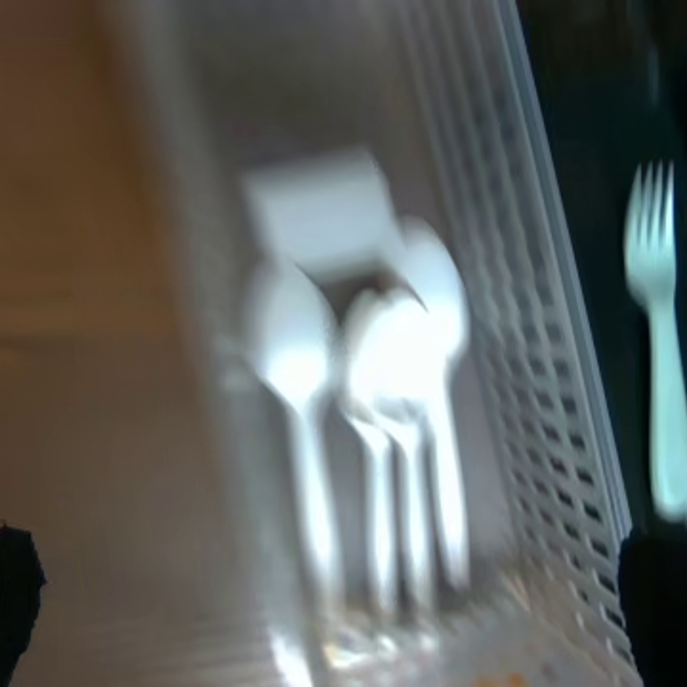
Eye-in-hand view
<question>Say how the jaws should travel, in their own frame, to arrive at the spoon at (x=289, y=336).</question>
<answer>left 1.5 cm / down 5.4 cm / forward 19.5 cm</answer>
